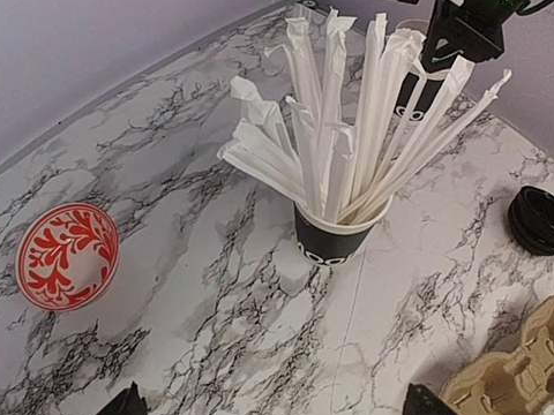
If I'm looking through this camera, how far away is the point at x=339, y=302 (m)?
0.376 meters
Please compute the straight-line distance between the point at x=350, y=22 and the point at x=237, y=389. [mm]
314 millimeters
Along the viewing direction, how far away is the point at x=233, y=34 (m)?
0.619 meters
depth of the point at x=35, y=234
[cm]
34.9 centimeters
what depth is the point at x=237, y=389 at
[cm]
32.8 centimeters
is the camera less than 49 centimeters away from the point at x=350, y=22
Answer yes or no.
Yes
